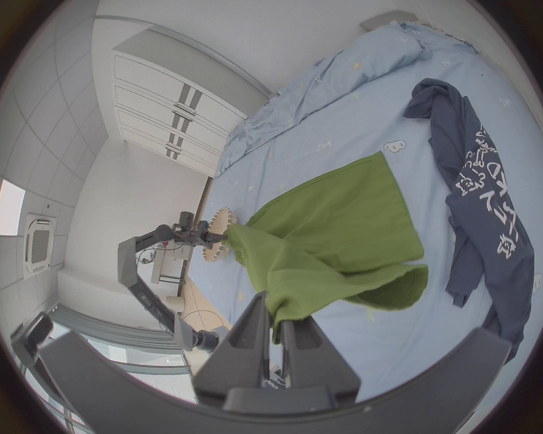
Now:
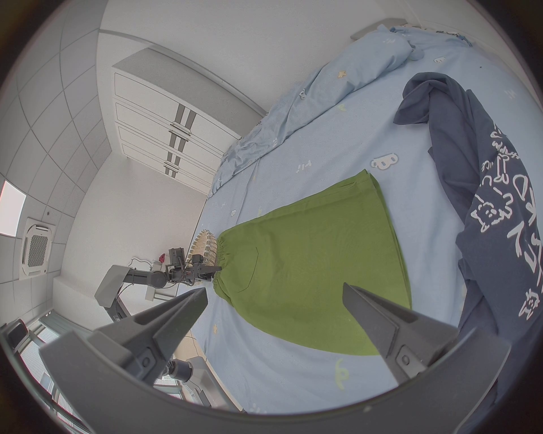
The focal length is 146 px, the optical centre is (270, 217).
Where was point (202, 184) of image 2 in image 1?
[205, 164]
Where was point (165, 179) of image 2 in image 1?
[166, 161]
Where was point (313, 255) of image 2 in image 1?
[341, 216]
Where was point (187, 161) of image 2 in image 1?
[190, 142]
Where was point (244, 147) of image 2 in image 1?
[257, 126]
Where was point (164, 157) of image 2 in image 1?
[166, 139]
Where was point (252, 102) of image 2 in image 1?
[257, 82]
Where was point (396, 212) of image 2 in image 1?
[404, 184]
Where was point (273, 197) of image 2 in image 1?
[295, 173]
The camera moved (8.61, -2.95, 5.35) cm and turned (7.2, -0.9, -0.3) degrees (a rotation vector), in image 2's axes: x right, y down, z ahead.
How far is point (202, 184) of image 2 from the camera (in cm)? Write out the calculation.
Same point in image 1: (205, 164)
Lens distortion: too large to triangulate
Depth by eye ≈ 218.0 cm
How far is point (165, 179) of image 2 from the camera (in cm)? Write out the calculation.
Same point in image 1: (166, 161)
Lens distortion: too large to triangulate
Depth by eye ≈ 222.7 cm
